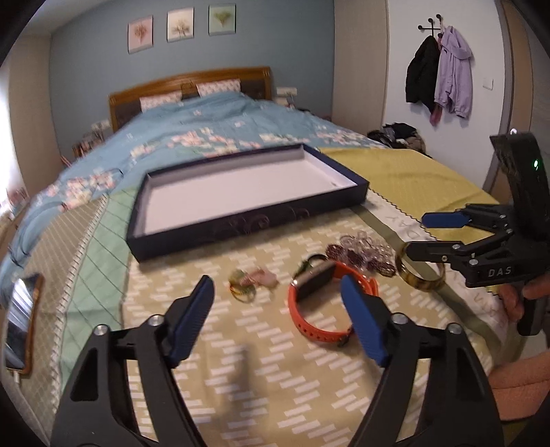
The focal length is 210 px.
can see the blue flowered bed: yep
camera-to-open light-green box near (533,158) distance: no open light-green box visible
